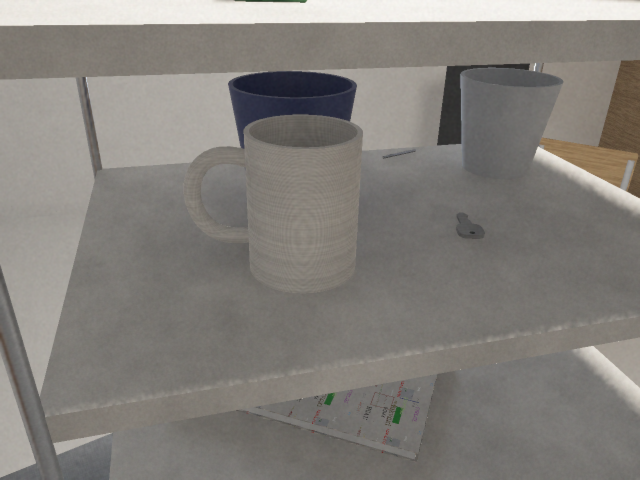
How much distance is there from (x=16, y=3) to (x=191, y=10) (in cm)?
7.6

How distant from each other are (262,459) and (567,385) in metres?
0.270

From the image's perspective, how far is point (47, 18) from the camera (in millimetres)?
178

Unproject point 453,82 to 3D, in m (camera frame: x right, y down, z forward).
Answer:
(0.636, -0.751, 2.583)

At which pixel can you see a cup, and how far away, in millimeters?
(504, 119), 449 millimeters

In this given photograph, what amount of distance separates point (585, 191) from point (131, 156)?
349.3 cm

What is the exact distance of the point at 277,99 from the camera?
33.6cm

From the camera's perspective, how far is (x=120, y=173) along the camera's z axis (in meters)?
0.475

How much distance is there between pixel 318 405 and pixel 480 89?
0.949 ft

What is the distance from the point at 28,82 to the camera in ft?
10.642

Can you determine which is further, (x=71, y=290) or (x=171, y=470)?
(x=171, y=470)

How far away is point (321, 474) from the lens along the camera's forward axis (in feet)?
1.264

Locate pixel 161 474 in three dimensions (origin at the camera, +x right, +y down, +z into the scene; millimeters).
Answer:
(-112, 166, 383)

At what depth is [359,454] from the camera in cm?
40.1

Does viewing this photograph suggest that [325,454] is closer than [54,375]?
No

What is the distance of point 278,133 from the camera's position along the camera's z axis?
0.330 metres

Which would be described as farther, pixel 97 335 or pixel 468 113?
pixel 468 113

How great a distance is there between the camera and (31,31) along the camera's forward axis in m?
0.163
